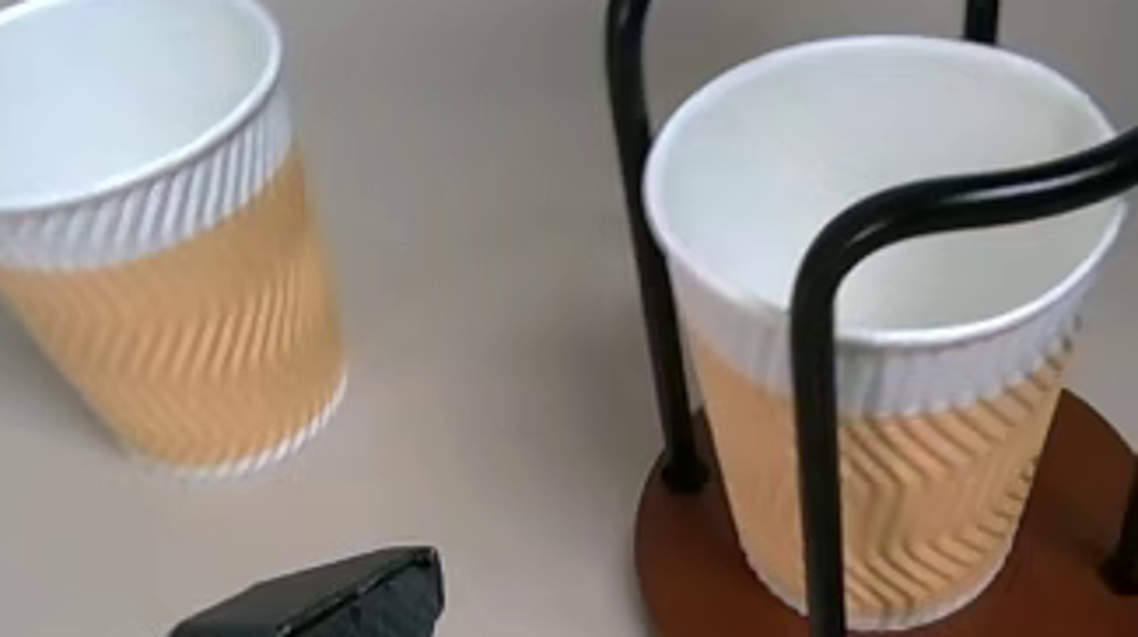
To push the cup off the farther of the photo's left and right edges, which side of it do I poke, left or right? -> left
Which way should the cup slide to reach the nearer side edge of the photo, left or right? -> left
